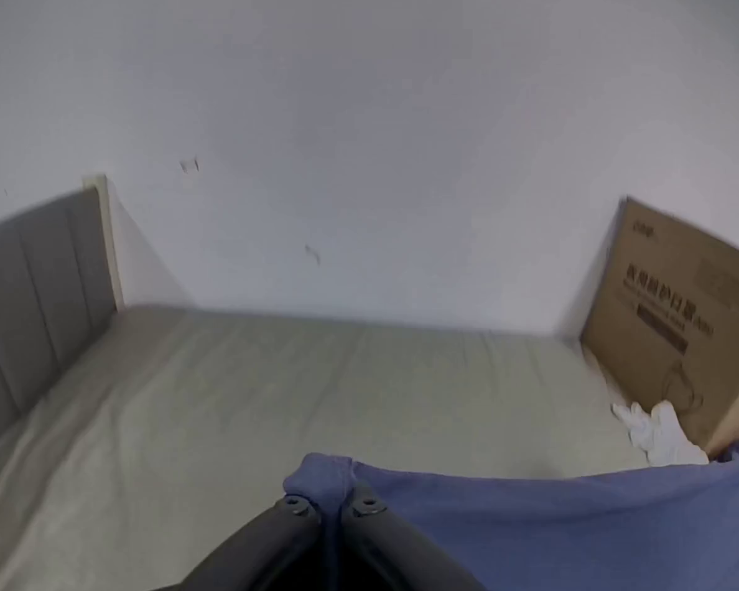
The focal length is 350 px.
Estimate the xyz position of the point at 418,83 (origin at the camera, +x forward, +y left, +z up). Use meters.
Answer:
(0.753, -0.126, 0.510)

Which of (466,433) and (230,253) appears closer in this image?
(466,433)

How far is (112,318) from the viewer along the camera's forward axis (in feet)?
2.637

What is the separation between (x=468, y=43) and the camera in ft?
2.335

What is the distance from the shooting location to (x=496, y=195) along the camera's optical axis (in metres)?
0.883

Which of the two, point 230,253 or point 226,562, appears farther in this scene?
point 230,253

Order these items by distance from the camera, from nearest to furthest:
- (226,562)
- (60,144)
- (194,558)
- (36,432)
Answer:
(226,562)
(194,558)
(36,432)
(60,144)

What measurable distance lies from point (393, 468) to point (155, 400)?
17.80 inches

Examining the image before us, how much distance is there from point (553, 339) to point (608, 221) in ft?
1.353

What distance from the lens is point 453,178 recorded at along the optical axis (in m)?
0.857

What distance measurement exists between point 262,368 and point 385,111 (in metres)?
0.658

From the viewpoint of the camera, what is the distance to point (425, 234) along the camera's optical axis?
912mm

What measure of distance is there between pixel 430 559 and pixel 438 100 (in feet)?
2.955

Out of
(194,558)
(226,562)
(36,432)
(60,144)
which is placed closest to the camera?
(226,562)

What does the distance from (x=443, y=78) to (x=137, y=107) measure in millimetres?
765

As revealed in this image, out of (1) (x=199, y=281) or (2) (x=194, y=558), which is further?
(1) (x=199, y=281)

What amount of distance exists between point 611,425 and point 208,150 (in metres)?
1.172

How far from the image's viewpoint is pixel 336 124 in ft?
2.564

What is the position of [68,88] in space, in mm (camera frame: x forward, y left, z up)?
(621, 796, 606)

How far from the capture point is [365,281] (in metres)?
0.951

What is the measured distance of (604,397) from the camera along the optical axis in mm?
773

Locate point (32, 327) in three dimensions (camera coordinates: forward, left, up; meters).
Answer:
(0.484, 0.671, -0.046)

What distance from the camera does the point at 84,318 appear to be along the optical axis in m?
0.675
